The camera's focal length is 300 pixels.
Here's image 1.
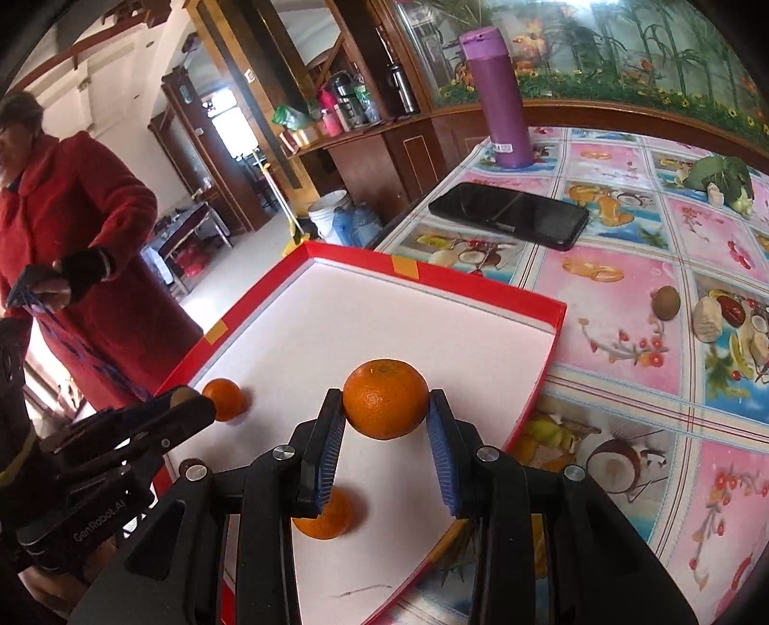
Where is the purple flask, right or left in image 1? Right.
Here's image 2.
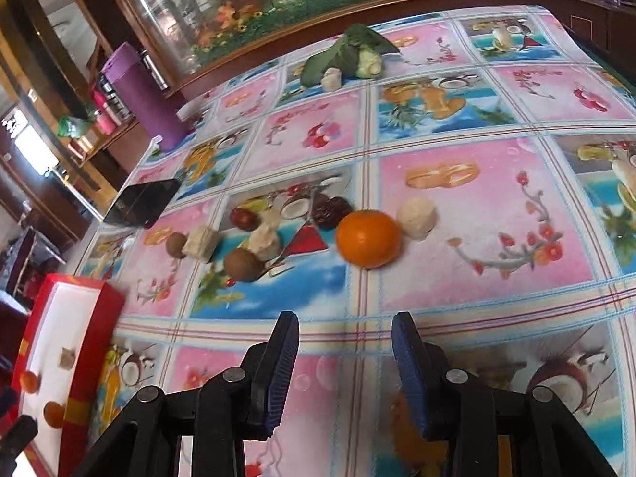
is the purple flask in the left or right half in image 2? Left.
